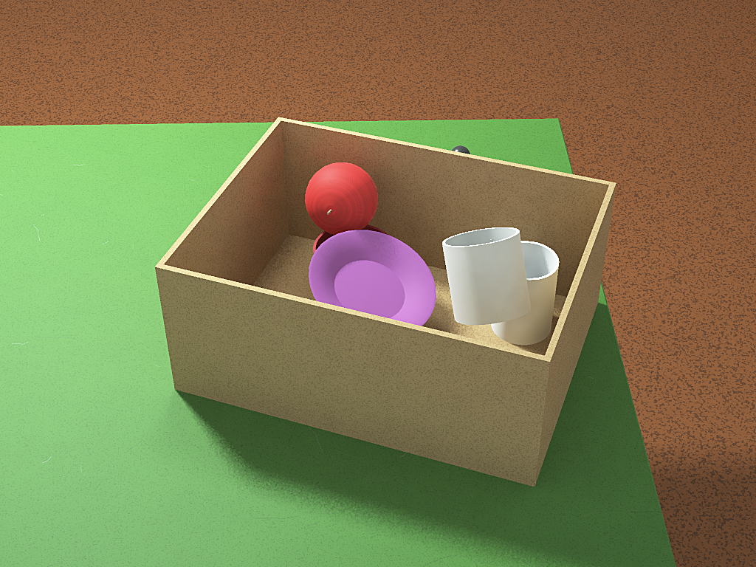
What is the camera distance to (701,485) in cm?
195.8

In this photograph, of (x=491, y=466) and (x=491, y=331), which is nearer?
(x=491, y=466)

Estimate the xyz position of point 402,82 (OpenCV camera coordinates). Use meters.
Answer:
(0.064, -0.519, 3.003)

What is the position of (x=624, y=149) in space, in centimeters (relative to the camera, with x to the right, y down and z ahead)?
(58.5, -31.7, 275.4)

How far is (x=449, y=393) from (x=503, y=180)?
0.983ft

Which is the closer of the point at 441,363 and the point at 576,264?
the point at 441,363

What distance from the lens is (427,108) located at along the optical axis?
2903 mm

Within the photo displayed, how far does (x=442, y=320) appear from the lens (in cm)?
134.0

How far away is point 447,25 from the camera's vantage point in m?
3.245

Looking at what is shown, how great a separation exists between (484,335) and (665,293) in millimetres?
1123

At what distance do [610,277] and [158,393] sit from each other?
4.402 feet

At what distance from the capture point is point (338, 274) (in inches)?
49.80

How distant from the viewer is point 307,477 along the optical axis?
1.163 m

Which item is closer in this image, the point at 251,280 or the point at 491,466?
the point at 491,466

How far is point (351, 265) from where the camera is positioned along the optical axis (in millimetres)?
1277

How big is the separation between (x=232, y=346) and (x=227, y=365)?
3.1 centimetres

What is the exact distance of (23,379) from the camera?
4.175 feet
